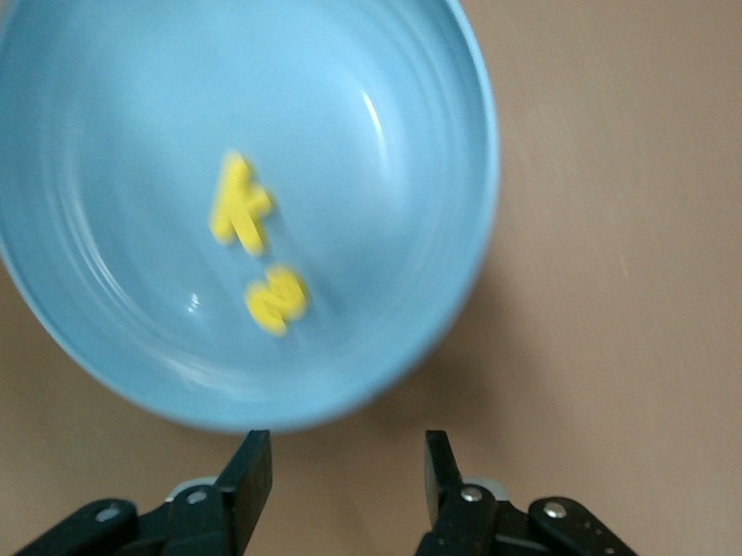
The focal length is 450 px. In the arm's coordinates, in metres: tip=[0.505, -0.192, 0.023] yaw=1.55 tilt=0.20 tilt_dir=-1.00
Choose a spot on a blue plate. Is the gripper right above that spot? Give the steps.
Blue plate: pixel (356, 107)
Spot straight below the gripper: (362, 411)
Offset right in the picture ≈ 0.001 m
Offset up in the picture ≈ 0.125 m
Picture right, in the arm's axes = (cos(yaw), sin(yaw)) = (cos(1.55), sin(1.55)) = (0.021, 1.000)
Picture up, in the arm's axes = (-sin(yaw), cos(yaw)) = (-1.000, 0.021)
Move = offset right * picture right + offset up * picture up = 0.001 * (0.021, 1.000) + 0.125 * (-1.000, 0.021) = (-0.125, 0.004) m
New position = tip + move = (0.505, -0.192) + (-0.125, 0.004) = (0.380, -0.188) m
Length of the move = sqrt((-0.125)^2 + 0.004^2) = 0.125 m
Lined up (within 0.02 m)? 0.125 >= 0.02, so no
